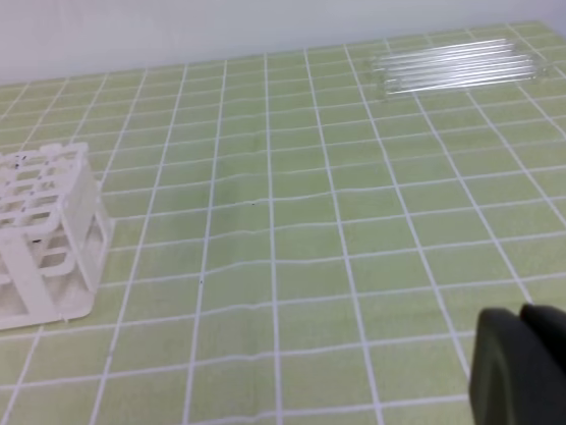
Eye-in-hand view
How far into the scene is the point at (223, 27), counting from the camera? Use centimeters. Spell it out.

Seventy-three centimetres.

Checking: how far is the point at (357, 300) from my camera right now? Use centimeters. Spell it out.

Thirty-six centimetres.

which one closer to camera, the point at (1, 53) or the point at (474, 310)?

The point at (474, 310).

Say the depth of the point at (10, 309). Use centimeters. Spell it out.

Thirty-seven centimetres.

